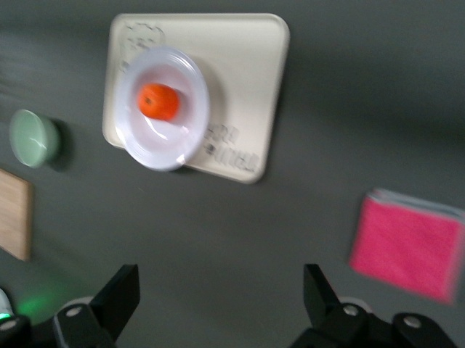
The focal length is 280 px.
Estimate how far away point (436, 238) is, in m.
0.352
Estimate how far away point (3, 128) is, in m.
0.828
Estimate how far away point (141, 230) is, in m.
0.609
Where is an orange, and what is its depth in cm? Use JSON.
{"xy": [157, 99], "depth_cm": 47.6}
